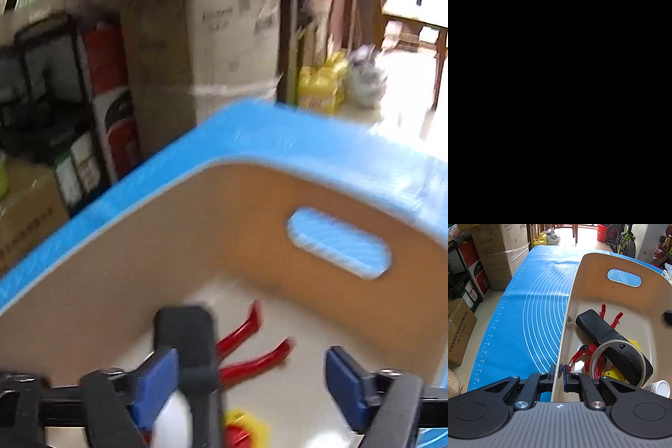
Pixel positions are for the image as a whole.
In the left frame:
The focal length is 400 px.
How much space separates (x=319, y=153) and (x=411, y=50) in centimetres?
219.8

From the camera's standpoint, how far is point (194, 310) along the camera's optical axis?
298 mm

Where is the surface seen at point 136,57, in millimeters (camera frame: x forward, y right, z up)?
(995, -238, 446)

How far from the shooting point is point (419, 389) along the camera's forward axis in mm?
79

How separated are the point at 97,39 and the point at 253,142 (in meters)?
0.684

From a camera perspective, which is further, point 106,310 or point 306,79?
point 306,79

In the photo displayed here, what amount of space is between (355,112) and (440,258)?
59.49 inches

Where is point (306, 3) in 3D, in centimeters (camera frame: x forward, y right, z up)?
(123.8, 26.9, 78.3)

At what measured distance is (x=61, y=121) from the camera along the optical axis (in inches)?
39.66

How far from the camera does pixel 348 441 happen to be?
0.236 metres

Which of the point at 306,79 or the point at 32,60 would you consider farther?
the point at 306,79

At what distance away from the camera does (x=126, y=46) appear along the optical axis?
99.4 centimetres

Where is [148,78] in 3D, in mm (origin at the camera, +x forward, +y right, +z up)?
(1018, -204, 391)

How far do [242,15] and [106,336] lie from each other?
932mm

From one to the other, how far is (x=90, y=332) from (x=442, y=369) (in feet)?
0.720

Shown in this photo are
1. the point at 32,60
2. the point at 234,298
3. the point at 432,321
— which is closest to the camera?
the point at 432,321

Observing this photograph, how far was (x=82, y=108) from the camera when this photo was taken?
104.0 cm

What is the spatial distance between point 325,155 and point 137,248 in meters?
0.326

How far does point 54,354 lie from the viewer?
238 mm

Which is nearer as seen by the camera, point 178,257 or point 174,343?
point 174,343

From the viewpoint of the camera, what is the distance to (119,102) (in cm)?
111.3

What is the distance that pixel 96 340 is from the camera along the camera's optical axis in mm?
267

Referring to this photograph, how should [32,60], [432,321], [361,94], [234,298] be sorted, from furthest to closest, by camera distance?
[361,94] → [32,60] → [234,298] → [432,321]
